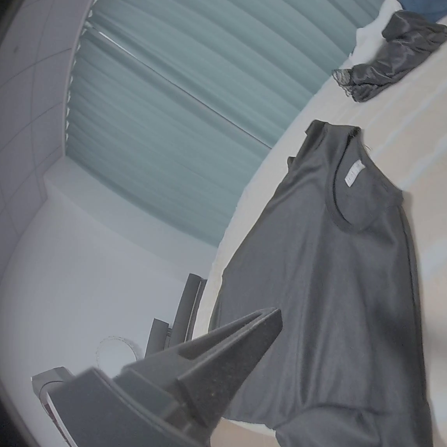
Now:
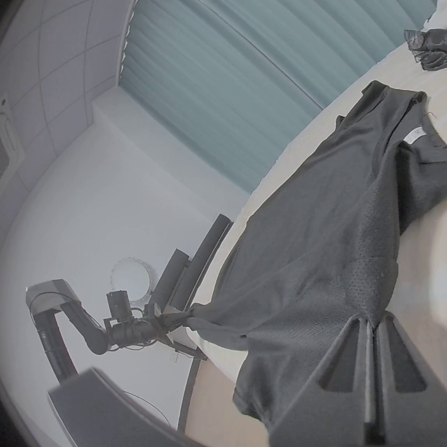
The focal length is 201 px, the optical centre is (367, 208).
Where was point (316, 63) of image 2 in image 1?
[256, 104]
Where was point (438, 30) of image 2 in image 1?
[361, 66]
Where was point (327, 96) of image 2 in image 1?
[272, 134]
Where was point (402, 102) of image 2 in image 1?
[341, 138]
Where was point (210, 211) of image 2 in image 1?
[180, 273]
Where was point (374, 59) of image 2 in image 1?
[310, 91]
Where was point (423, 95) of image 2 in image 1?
[357, 129]
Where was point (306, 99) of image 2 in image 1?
[253, 142]
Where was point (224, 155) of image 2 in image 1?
[181, 213]
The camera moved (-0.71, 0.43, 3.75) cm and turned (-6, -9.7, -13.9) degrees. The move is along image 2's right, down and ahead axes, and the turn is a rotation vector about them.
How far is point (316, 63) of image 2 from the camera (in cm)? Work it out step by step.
In image 1: (256, 104)
Lens distortion: too large to triangulate
Estimated depth ~ 130.5 cm
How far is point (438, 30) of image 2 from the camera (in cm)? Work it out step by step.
In image 1: (361, 66)
Lens distortion: too large to triangulate
Estimated depth ~ 24.9 cm
